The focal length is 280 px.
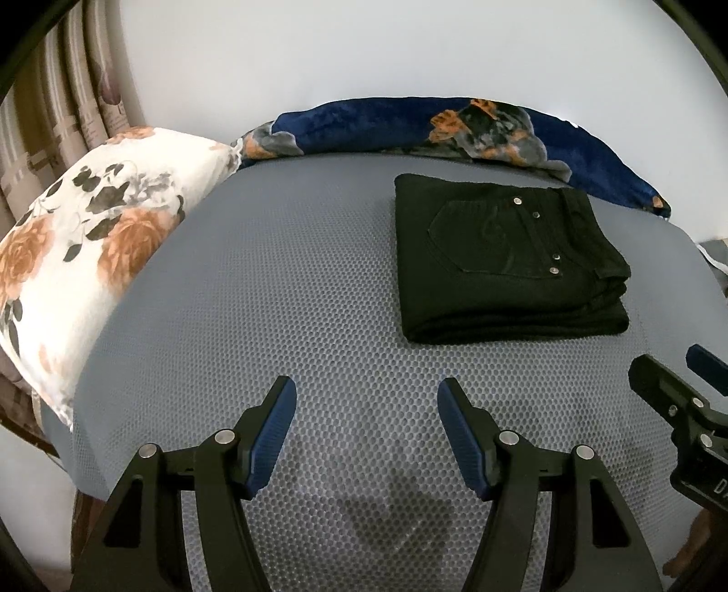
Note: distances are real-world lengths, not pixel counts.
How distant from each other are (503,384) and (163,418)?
0.30 metres

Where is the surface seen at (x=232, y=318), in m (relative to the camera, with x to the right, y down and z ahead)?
(-0.131, 0.010, 0.257)

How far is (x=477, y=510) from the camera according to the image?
0.14 m

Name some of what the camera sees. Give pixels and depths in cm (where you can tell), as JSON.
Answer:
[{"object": "grey mesh mattress", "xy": [319, 319]}, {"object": "dark blue floral blanket", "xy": [455, 132], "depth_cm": 40.5}]

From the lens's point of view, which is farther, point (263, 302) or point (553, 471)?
point (263, 302)

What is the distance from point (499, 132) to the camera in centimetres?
38.6

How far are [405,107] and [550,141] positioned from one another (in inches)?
10.80

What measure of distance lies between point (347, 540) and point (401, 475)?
6.0cm

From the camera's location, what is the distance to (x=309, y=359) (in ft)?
0.75

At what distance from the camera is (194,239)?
0.35 meters

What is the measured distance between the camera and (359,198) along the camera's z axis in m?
0.38

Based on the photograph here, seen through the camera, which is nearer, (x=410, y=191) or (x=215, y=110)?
(x=410, y=191)

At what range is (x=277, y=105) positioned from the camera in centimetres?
49.5

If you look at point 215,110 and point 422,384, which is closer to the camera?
point 422,384

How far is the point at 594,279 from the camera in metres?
0.20

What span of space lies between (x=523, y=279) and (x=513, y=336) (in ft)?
0.18

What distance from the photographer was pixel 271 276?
289 mm

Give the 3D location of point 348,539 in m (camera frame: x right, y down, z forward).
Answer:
(-0.010, 0.152, 0.138)
